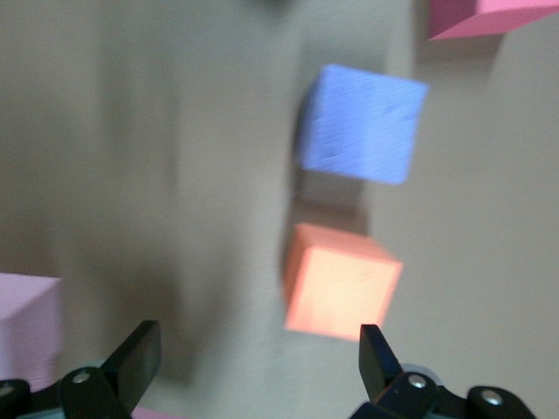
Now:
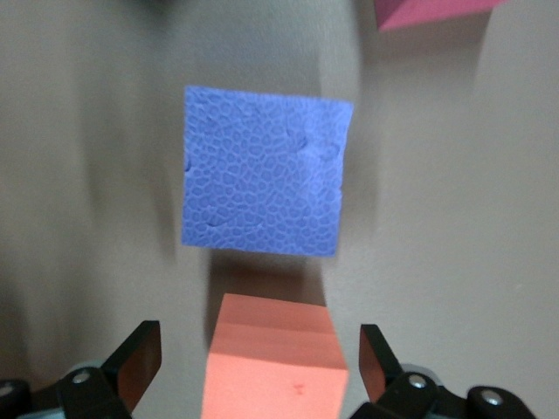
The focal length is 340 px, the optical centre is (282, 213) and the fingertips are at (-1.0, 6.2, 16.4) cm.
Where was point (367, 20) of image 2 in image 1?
[420, 32]
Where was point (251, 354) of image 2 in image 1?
[338, 249]
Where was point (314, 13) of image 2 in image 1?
[386, 24]
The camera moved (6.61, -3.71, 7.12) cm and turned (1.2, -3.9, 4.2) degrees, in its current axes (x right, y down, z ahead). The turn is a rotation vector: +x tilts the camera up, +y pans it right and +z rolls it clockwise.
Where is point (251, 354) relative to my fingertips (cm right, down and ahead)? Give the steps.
Same point in image 1: (338, 249)
Lens distortion: small
Corrected for the turn = (338, 249) rotated by (-1.2, 3.9, -4.2) degrees = (365, 252)
Parallax in x = 365 - 251 = 114 px
Pixels from centre = 365 - 282 = 83 px
Depth = (focal length × move right - pixels from centre × move ahead) / parallax = (340 × 6.61 - 83 × 7.12) / 114 = (2247.4 - 590.96) / 114 = 1656.44 / 114 = 14.5 cm
Right of the camera = (x - centre x) × depth / focal length = (251 - 282) × 14.5 / 340 = -1.3 cm
Down from the camera = (y - centre y) × depth / focal length = (354 - 213) × 14.5 / 340 = 6.0 cm
Offset = (right, down, depth) - fingertips = (-1.3, 6.0, 14.5) - (-1.0, 6.2, 16.4) = (-0.3, -0.2, -1.9) cm
Between the fingers? yes
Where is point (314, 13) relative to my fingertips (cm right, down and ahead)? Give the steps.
Same point in image 1: (386, 24)
Lens distortion: small
Corrected for the turn = (386, 24) rotated by (-1.2, 3.9, -4.2) degrees = (396, 21)
Parallax in x = 396 - 314 = 82 px
Pixels from centre = 396 - 282 = 114 px
Depth = (focal length × move right - pixels from centre × move ahead) / parallax = (340 × 6.61 - 114 × 7.12) / 82 = (2247.4 - 811.68) / 82 = 1435.72 / 82 = 17.5 cm
Right of the camera ≈ 1.7 cm
Down from the camera ≈ -10.4 cm
Offset = (right, down, depth) - fingertips = (1.7, -10.4, 17.5) - (-1.0, 6.2, 16.4) = (2.7, -16.6, 1.1) cm
Between the fingers? no
